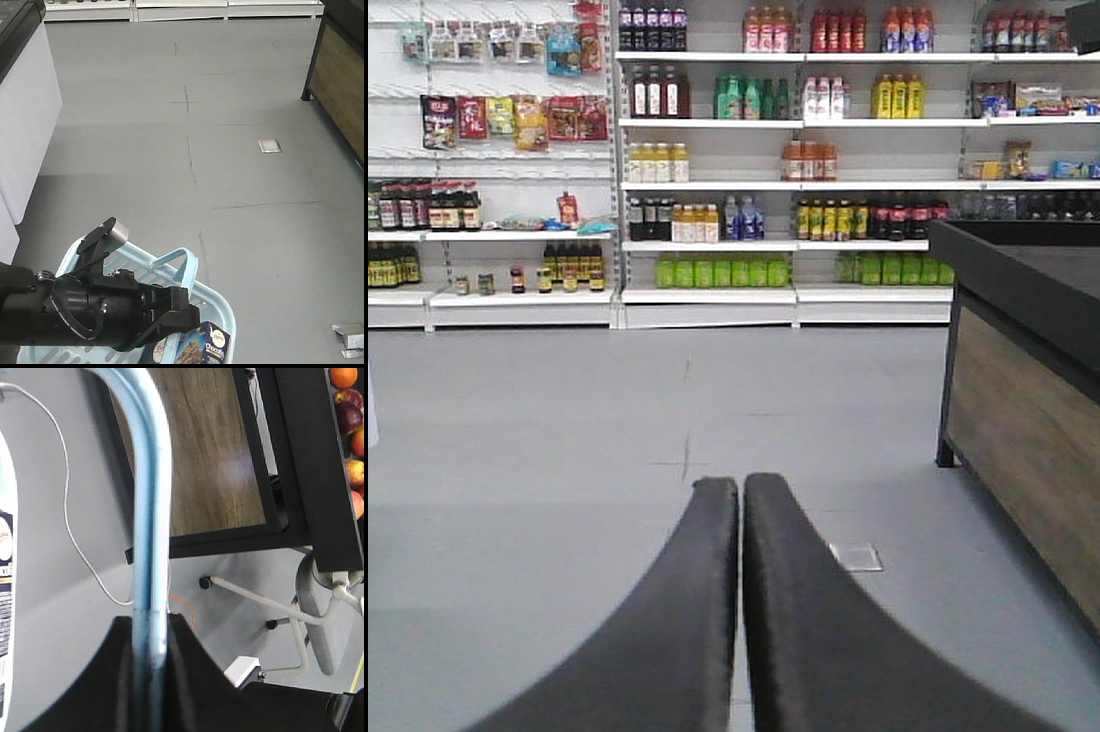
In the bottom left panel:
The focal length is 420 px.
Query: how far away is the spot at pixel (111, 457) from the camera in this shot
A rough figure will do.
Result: 145 cm
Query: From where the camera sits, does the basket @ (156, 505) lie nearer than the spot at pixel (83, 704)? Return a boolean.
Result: false
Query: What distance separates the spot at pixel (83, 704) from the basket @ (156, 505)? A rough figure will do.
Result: 5 cm
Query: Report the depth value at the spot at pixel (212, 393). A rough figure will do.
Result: 133 cm
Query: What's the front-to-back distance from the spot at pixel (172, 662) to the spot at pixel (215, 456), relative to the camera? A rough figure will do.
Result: 125 cm
